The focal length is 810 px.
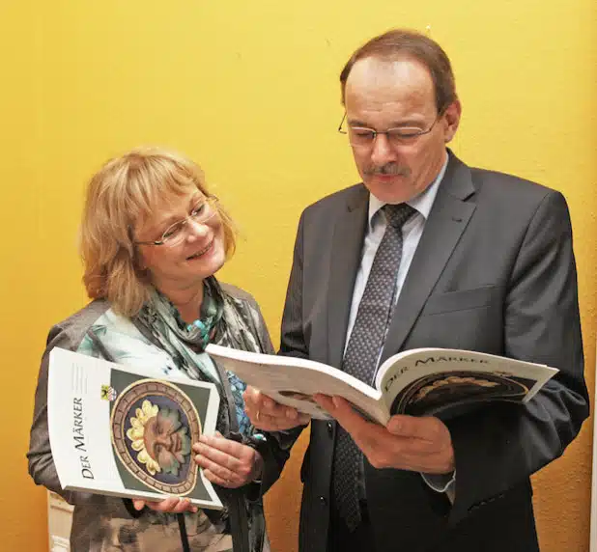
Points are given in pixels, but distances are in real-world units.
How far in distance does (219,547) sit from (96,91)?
4.58 feet

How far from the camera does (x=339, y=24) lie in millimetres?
2090

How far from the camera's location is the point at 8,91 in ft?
7.91

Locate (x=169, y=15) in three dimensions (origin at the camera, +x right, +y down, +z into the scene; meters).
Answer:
(-0.36, -0.73, 2.28)

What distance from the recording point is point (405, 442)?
1231mm

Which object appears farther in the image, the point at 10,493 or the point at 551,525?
the point at 10,493

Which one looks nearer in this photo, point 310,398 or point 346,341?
point 310,398

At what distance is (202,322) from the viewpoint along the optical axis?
1752mm

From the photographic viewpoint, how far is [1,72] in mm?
2389

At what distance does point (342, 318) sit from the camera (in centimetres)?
158

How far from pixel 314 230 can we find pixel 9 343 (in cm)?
120

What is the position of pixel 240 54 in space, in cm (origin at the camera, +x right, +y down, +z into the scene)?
(-16, -61, 221)

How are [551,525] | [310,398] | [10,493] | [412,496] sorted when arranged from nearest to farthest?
[310,398] → [412,496] → [551,525] → [10,493]

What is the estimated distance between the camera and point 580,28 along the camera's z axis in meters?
1.88

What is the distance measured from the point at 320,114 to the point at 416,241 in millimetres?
697

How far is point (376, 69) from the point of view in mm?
1479

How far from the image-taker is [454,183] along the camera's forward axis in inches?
61.5

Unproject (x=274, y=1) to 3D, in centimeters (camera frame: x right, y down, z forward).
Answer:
(-6, -73, 215)

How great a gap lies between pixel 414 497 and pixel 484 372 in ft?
1.65

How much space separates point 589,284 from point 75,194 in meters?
1.51

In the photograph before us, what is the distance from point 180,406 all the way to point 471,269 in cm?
64

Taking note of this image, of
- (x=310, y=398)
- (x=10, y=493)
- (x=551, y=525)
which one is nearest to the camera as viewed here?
(x=310, y=398)

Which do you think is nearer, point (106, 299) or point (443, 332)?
point (443, 332)
